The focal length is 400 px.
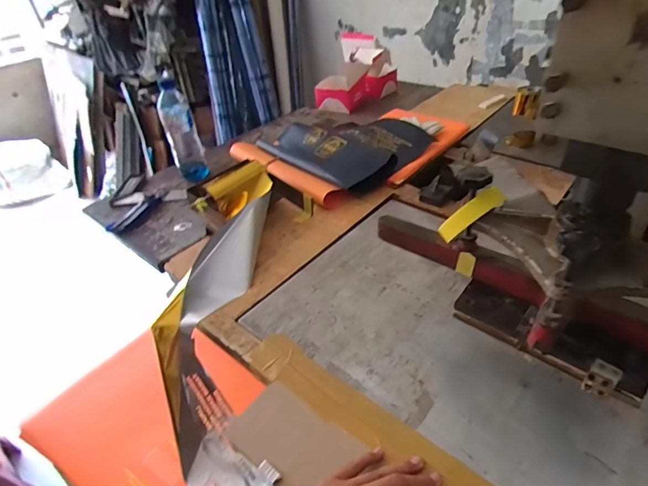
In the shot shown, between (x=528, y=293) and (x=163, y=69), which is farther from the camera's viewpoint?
(x=163, y=69)

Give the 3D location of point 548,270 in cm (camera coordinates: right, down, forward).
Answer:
(21.6, 2.6, 37.0)

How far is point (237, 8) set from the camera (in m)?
2.187

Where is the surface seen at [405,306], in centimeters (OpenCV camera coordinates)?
(12.5, 9.7, 60.1)

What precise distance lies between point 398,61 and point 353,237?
166.5cm

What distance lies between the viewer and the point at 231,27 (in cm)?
222.3

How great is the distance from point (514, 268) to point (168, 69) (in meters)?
2.371

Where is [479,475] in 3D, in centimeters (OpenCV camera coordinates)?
(16.4, 24.4, 40.9)

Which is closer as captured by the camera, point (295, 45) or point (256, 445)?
point (256, 445)

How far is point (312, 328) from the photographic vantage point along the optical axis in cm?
59.0

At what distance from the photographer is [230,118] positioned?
229.5 centimetres

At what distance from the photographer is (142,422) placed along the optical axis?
93.9 centimetres

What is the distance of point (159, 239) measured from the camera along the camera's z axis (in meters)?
0.820

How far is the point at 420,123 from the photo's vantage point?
0.985 metres

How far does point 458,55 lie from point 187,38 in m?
1.577

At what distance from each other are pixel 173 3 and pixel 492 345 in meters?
2.466

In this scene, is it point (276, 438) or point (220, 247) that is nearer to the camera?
point (276, 438)

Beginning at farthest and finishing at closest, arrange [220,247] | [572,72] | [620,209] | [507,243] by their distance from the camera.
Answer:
[220,247], [507,243], [620,209], [572,72]

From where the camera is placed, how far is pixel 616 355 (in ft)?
1.292

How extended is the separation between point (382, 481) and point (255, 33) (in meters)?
2.335

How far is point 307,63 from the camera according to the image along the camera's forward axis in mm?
2496

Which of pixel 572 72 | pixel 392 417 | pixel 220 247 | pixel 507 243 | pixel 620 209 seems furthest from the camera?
pixel 220 247

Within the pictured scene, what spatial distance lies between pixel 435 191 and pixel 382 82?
0.688 m
